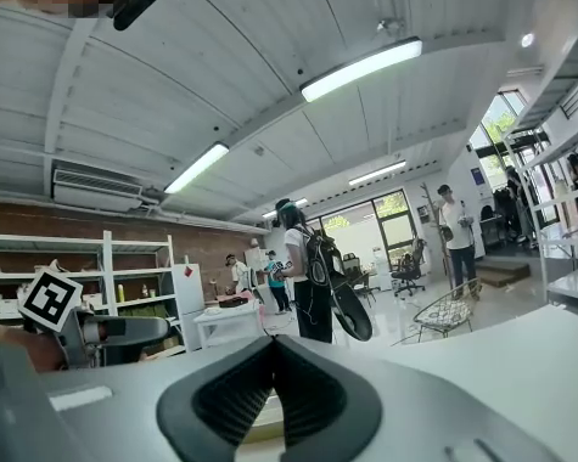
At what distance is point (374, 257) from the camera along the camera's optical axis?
420.7 centimetres

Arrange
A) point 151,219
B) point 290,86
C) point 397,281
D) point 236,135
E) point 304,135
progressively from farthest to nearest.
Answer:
point 397,281
point 151,219
point 304,135
point 236,135
point 290,86

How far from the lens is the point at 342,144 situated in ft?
9.674

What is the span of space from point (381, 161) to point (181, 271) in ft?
14.636

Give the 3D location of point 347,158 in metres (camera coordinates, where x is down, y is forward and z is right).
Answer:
(-1.399, 3.418, 1.127)

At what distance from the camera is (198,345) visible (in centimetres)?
245.9

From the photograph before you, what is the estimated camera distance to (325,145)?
289.7 centimetres

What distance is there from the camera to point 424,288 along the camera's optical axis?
310.7cm

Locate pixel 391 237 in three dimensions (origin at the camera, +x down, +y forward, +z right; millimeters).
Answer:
(129, 4122, 2427)

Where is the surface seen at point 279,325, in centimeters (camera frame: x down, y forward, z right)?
(178.3, 322.2, -16.9)

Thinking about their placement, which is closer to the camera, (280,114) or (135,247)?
(280,114)

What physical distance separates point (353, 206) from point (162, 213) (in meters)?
4.260

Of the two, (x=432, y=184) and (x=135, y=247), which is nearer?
(x=135, y=247)

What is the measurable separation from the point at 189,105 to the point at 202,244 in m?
3.086

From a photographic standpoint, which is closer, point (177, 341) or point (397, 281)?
point (177, 341)

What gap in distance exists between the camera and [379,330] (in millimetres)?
2192

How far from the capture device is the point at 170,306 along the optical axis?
2532 mm

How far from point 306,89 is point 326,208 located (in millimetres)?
3527

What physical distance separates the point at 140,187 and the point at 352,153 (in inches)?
142.79

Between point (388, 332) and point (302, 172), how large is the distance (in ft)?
10.083

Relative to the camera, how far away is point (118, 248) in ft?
6.999

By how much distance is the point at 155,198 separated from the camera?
9.508 feet

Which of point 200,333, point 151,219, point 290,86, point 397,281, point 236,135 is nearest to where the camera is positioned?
point 200,333
